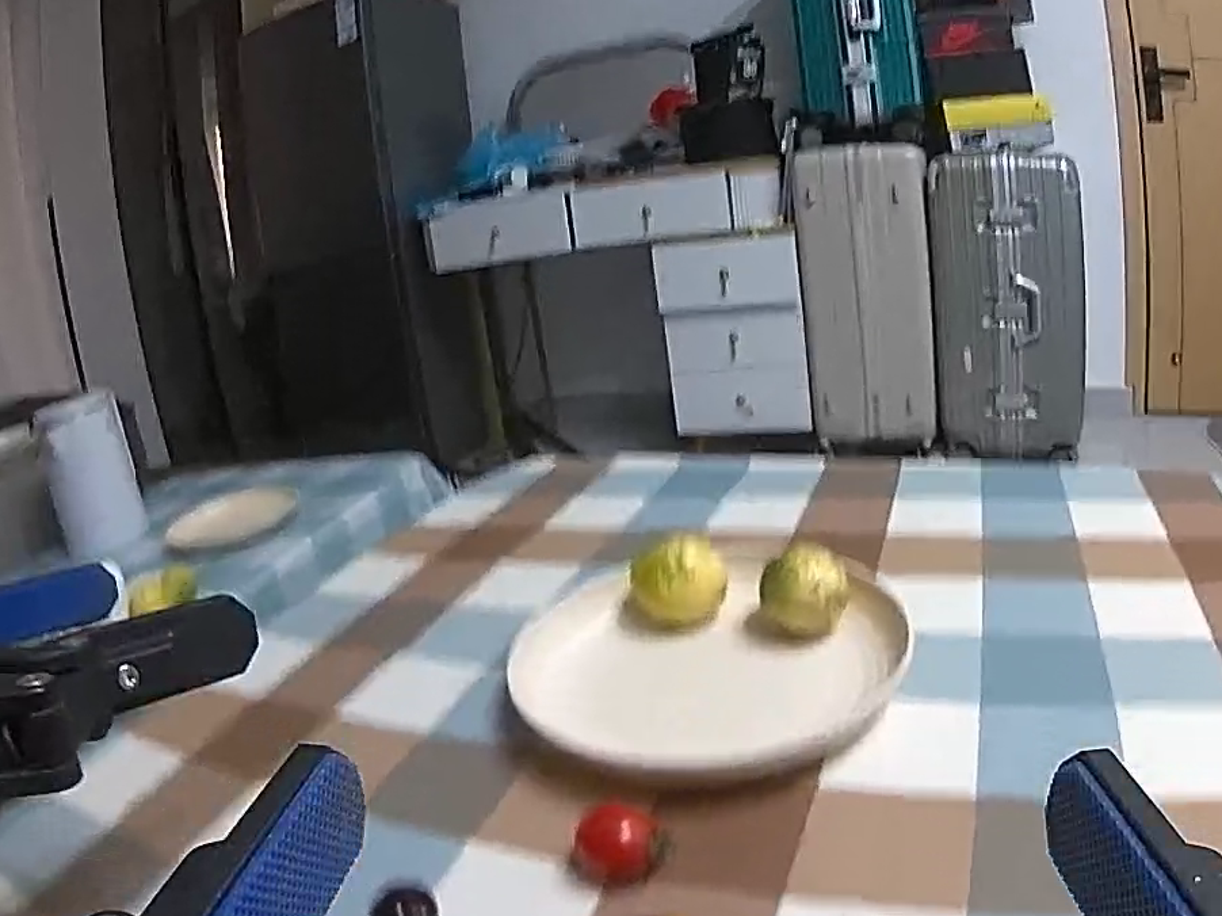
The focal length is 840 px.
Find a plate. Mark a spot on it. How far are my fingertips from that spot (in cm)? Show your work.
Where the fingertips would meet: at (711, 758), depth ≈ 12.9 cm
Plate: at (722, 701), depth ≈ 38.9 cm
Ahead = object depth − fingertip depth = 38.9 − 12.9 = 26.0 cm
Right of the fingertips ≈ 0.8 cm
Down from the fingertips ≈ 4.5 cm
Total distance = √(ahead² + right² + down²) = √(26.0² + 0.8² + 4.5²) = 26.4 cm
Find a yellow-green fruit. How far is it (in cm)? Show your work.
Location: (678, 577)
Opposite edges: (630, 580), (728, 580)
Size in the image = 728 − 630 = 98 px
True size ≈ 5.2 cm
Distance from the camera = focal length × true size ÷ size in the image = 840 × 5.2 ÷ 98 = 44.6 cm
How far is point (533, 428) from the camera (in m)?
2.474
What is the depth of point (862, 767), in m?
0.335
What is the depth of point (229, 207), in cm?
220.1
